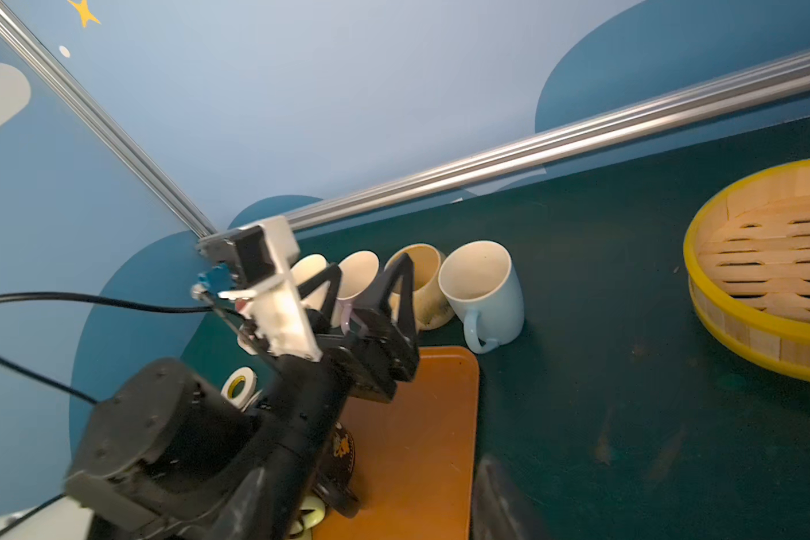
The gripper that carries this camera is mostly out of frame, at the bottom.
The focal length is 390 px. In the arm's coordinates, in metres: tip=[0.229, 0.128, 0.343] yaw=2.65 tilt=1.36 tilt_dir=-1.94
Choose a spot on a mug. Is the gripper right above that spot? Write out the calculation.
Mug: pixel (477, 278)
Spot straight below the gripper: below the image
Error right in the image ≈ 0.025 m
Error up in the image ≈ 0.315 m
Image right, in the arm's axes = (cos(yaw), sin(yaw)) = (cos(2.65), sin(2.65)) = (-0.882, 0.472)
Image up, in the arm's axes = (-sin(yaw), cos(yaw)) = (-0.472, -0.882)
Move = error right × image right + error up × image up = 0.025 × (-0.882, 0.472) + 0.315 × (-0.472, -0.882) = (-0.171, -0.266) m
New position = tip + move = (0.229, 0.128) + (-0.171, -0.266) = (0.058, -0.138) m
Length of the move = √((-0.171)² + (-0.266)²) = 0.316 m
Lined up (within 0.02 m)? 0.316 ≥ 0.02, so no
